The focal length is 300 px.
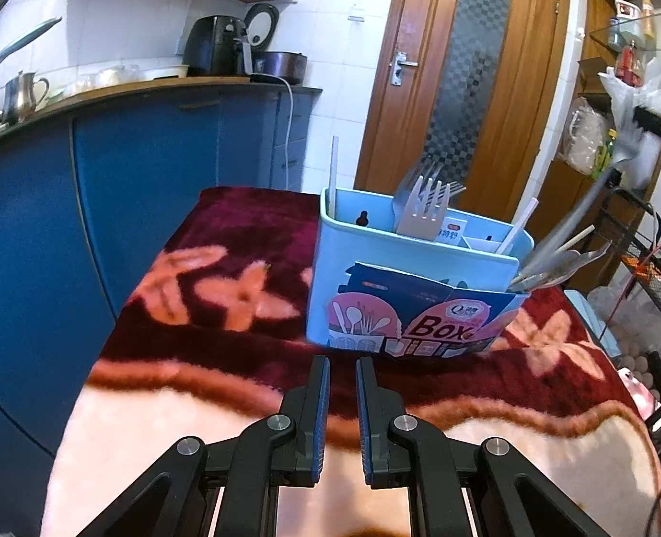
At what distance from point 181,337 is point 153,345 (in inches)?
1.06

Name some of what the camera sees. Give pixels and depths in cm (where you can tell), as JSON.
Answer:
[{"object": "wooden door", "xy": [467, 89], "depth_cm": 110.5}, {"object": "light blue utensil box", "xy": [414, 291], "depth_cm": 18.1}, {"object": "kettle", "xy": [21, 97]}, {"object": "red floral blanket", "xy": [237, 296], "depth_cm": 27.8}]

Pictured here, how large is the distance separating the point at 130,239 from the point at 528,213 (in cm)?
73.9

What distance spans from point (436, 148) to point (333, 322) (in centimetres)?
136.1

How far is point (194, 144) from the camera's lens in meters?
0.688

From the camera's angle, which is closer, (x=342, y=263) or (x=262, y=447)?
(x=262, y=447)

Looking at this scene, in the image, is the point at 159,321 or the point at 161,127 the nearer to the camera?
the point at 159,321

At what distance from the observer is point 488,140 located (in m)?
1.197

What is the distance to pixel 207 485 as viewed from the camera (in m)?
0.060

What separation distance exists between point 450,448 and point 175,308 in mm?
270

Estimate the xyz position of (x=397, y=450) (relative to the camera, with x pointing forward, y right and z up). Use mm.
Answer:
(66, 17, -48)

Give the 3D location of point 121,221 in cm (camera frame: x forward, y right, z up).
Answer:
(53.2, -46.4, 11.2)

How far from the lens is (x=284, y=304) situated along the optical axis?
280mm

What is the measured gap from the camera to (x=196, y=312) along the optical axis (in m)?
0.262

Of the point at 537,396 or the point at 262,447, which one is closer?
the point at 262,447

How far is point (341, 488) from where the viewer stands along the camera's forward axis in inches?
5.57

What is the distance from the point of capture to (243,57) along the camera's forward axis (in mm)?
856

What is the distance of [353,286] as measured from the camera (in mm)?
186
